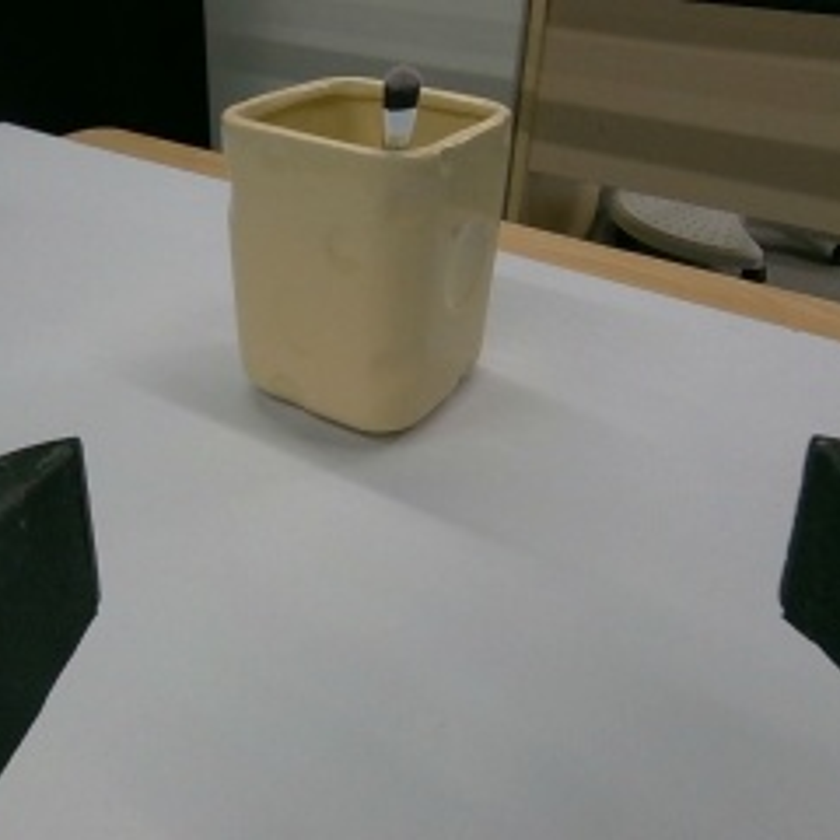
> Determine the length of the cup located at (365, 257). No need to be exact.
I make the cup located at (365, 257) about 0.14 m.
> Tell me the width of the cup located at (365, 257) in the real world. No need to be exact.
Probably around 0.10 m.
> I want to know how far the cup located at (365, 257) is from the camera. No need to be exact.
I'd say 0.24 m.
